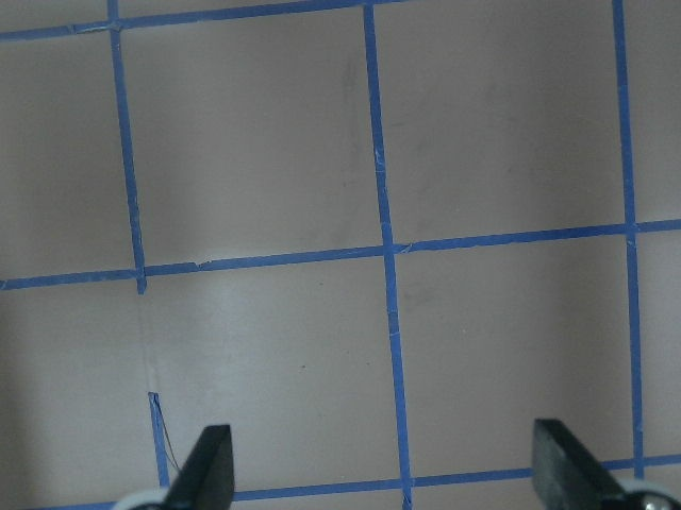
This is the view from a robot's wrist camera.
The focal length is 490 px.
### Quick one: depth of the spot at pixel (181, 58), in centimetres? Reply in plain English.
The camera is separated from the spot at pixel (181, 58) by 47.4cm.

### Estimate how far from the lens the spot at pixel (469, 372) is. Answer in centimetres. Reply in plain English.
Along the camera's viewing axis, the spot at pixel (469, 372) is 49.6cm out.

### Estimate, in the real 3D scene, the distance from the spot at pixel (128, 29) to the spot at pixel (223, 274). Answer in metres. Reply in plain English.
A string stretched from the spot at pixel (128, 29) to the spot at pixel (223, 274) would measure 0.252m.

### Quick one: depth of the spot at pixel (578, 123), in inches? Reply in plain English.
Relative to the camera, the spot at pixel (578, 123) sits at a depth of 18.7in.

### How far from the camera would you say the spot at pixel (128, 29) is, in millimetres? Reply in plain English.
In camera coordinates, the spot at pixel (128, 29) has a depth of 472mm.

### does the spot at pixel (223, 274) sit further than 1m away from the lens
nope

